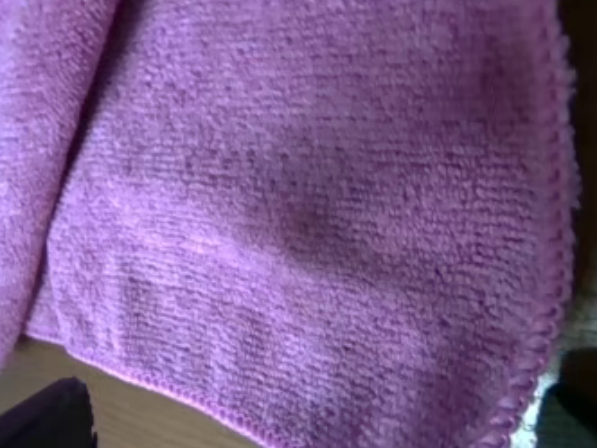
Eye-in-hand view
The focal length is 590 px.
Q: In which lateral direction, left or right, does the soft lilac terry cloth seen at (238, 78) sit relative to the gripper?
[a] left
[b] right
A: a
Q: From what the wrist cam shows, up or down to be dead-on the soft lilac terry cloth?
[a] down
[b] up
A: b
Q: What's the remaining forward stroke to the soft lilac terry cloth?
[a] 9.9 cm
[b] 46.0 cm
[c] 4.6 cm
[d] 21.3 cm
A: c
